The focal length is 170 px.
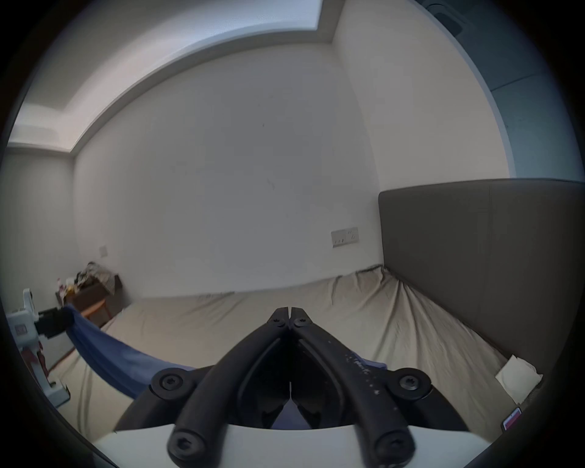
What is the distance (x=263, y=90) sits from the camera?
0.887m

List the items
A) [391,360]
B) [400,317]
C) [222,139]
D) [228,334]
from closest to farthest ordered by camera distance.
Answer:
1. [391,360]
2. [400,317]
3. [228,334]
4. [222,139]

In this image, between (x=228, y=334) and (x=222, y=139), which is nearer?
(x=228, y=334)

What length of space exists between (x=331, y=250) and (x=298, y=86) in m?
1.132

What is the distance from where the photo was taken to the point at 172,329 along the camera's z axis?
68.0cm

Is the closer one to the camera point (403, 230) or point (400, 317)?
point (400, 317)

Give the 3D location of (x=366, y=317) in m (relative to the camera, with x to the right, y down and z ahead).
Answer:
(0.304, 0.345, 0.619)

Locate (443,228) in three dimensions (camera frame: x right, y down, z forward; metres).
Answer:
(0.546, -0.023, 0.471)

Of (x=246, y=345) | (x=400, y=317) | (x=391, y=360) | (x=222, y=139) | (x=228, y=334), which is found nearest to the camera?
(x=246, y=345)

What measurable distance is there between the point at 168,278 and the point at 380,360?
137.2 centimetres

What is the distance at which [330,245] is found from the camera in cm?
104.4

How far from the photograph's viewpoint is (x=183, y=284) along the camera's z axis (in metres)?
1.064

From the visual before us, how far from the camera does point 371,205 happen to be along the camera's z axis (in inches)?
39.69

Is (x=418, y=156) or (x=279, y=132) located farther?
(x=279, y=132)

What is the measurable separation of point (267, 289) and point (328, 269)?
412 mm

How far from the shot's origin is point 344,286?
0.931 m

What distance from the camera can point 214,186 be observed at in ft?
3.201

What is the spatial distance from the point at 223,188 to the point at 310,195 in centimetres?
53.0

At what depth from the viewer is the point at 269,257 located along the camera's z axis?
3.434 ft

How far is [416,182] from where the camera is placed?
0.642 m

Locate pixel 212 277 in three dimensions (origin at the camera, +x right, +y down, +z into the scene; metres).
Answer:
(-0.539, 0.287, 1.058)

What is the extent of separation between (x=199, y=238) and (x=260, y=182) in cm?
53.7

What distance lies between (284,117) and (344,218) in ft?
2.420
